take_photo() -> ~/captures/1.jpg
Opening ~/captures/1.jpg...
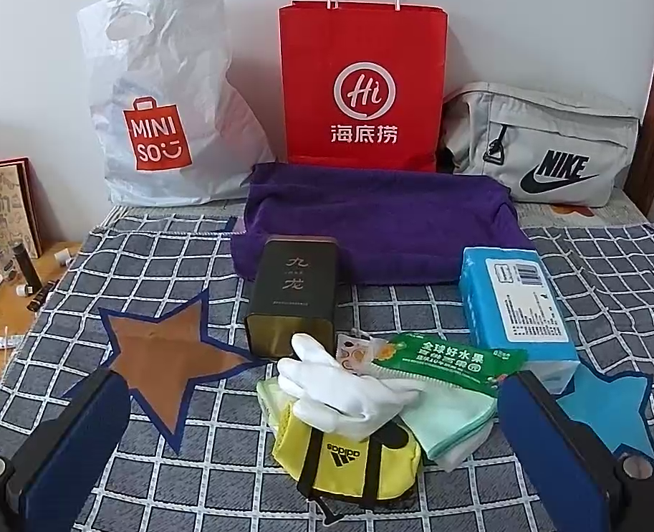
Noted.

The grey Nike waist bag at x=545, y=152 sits 60 centimeters from the camera.
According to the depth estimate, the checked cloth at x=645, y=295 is 48 centimeters from the camera.
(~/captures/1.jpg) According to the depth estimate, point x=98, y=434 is 9 centimeters from the camera.
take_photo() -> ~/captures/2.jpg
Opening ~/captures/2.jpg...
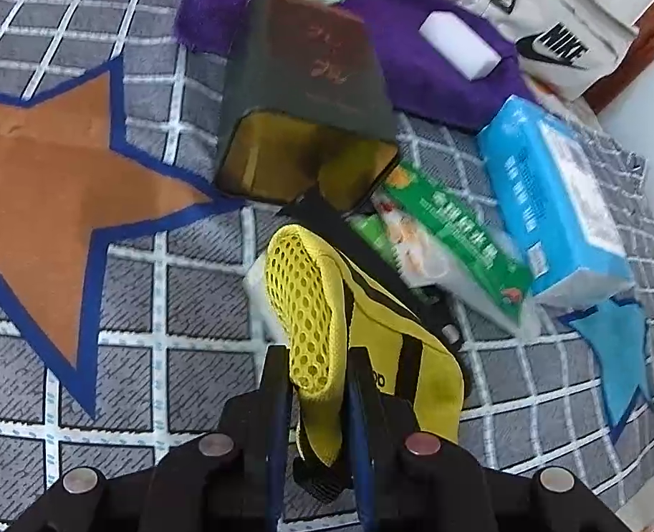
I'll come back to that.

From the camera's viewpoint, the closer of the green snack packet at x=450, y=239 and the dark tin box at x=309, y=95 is the dark tin box.
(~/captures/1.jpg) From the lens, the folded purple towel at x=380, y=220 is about 60 centimeters away.
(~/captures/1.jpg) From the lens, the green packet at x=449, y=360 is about 36 centimeters away.
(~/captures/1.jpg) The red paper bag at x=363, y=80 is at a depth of 57 centimeters.
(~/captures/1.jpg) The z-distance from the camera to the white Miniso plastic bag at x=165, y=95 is 49 centimeters.
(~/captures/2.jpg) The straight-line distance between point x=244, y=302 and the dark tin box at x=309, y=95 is 10 centimeters.
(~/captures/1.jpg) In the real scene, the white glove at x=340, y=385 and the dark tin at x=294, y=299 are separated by 11 centimeters, point to point.
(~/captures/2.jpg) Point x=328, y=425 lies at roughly 10 centimeters from the camera.
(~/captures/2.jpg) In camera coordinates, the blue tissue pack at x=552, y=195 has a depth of 27 centimeters.
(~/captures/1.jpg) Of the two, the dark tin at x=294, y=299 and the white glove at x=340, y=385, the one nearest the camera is the white glove.
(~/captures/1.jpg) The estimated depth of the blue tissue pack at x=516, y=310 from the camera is 39 centimeters.
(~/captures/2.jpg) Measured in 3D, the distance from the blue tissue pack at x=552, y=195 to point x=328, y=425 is 25 centimeters.
